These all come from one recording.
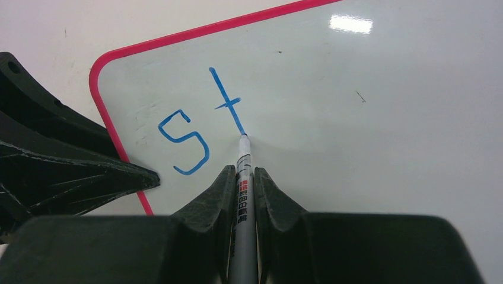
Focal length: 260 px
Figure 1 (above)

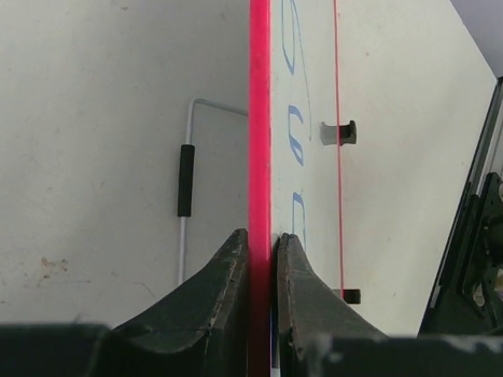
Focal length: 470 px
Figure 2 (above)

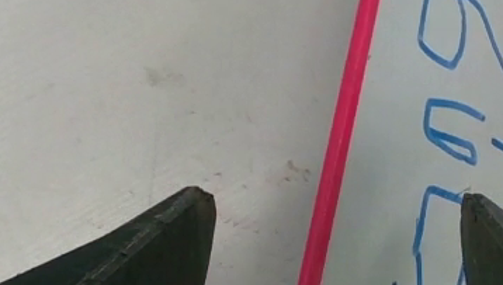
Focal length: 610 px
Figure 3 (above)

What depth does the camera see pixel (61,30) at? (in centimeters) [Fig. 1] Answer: 42.2
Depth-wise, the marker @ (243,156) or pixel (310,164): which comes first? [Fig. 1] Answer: marker @ (243,156)
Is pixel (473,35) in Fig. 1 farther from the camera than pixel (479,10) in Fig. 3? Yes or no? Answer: No
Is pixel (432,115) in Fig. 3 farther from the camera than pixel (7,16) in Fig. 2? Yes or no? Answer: No
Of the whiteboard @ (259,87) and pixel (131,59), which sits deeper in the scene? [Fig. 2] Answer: pixel (131,59)
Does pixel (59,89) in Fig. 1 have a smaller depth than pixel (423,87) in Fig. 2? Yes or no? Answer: Yes
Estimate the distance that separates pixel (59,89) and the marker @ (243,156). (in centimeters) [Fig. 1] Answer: 38.8
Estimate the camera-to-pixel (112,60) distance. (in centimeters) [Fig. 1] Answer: 16.6
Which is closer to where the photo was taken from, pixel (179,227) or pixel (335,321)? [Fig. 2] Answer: pixel (335,321)
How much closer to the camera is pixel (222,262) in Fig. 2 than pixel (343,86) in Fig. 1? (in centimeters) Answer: 7.2
